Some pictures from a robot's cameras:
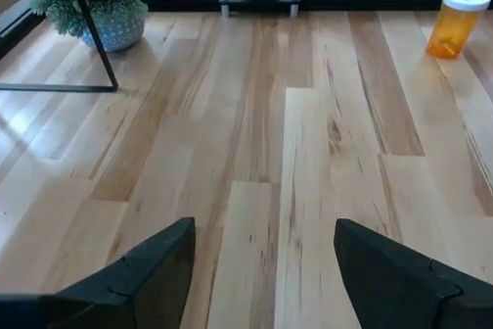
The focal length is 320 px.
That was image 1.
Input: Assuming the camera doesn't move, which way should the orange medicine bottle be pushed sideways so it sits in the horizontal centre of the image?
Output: left
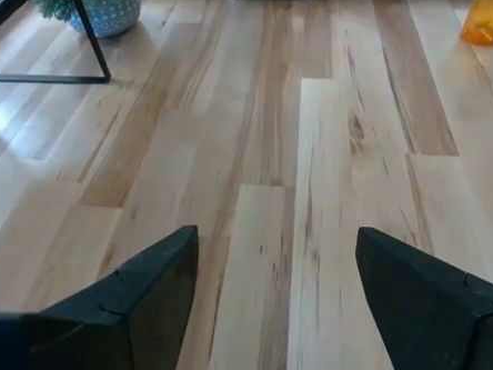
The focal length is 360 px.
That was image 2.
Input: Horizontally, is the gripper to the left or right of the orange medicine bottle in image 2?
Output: left
